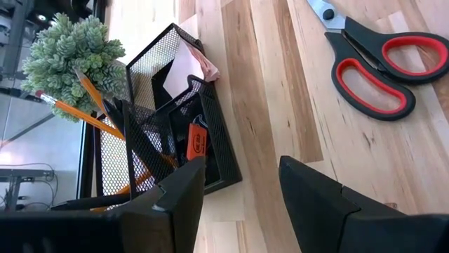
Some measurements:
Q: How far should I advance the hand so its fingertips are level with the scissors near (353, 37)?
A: About 4.9 in.
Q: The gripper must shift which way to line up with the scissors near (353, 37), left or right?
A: Right.
